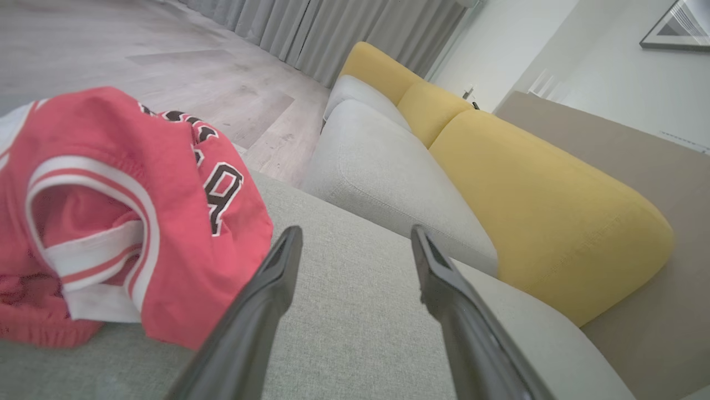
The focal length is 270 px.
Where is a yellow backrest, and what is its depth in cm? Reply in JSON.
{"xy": [580, 235], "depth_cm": 66.1}
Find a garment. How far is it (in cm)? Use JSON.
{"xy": [136, 226], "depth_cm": 13.9}
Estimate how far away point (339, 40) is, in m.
3.05
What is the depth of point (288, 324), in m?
0.21
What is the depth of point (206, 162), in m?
0.18
